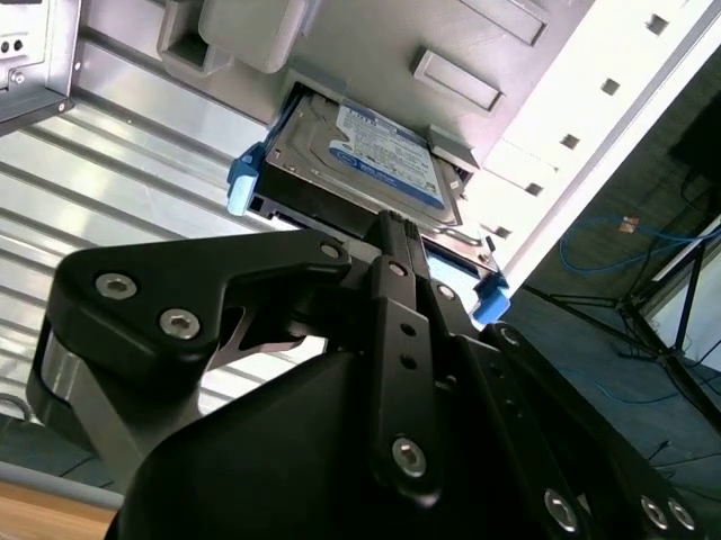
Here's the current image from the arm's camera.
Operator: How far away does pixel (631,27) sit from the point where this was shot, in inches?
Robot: 10.5
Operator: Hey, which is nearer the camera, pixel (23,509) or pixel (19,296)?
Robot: pixel (19,296)
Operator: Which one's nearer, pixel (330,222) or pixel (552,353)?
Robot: pixel (330,222)
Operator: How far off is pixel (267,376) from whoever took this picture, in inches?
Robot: 17.0
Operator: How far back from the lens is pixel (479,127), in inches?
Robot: 11.6
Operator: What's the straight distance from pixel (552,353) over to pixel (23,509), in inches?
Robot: 56.9
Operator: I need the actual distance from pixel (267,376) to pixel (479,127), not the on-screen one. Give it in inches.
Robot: 11.6
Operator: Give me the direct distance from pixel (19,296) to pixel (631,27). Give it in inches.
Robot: 20.0
